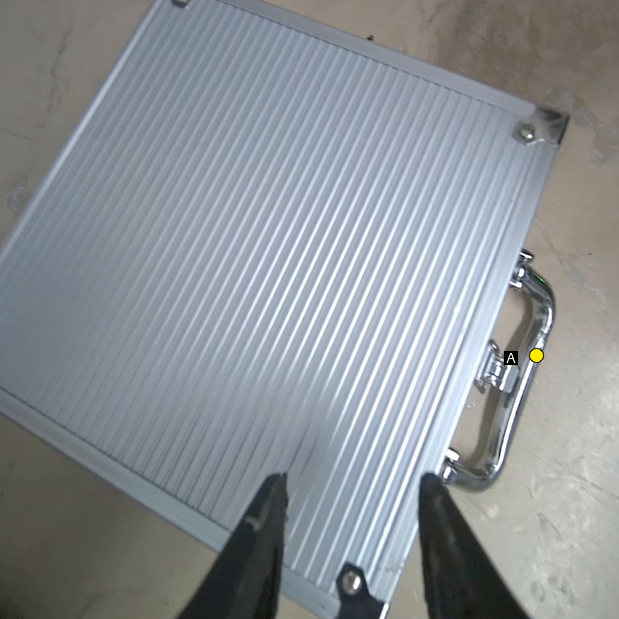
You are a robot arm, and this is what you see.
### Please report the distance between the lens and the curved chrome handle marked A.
203 millimeters

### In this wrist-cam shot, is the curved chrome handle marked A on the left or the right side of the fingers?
right

